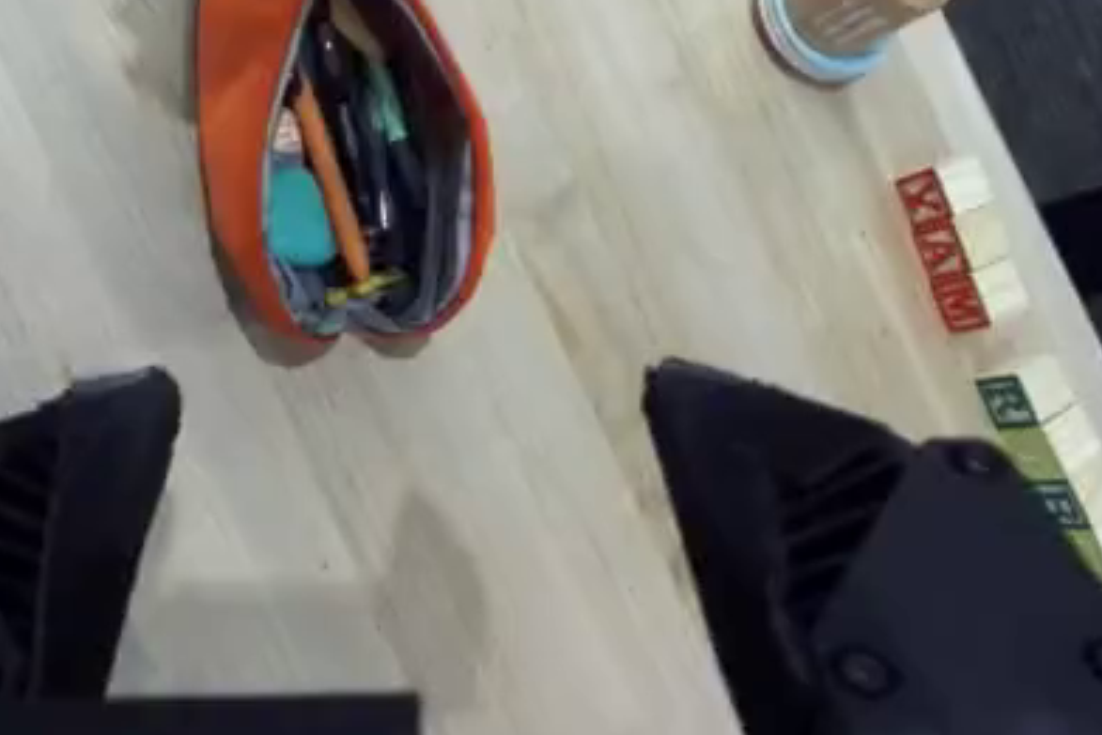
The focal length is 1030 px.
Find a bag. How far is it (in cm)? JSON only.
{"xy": [339, 108], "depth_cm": 44.2}
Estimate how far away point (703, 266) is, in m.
0.527
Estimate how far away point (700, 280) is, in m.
0.526
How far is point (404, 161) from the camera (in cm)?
45.2
